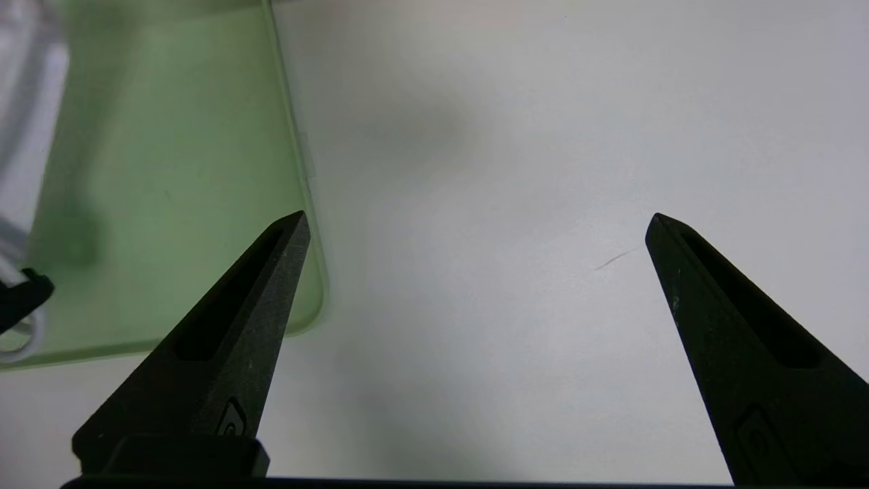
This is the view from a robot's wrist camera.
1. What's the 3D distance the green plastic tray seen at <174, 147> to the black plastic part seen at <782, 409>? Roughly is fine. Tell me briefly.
Approximately 36 centimeters.
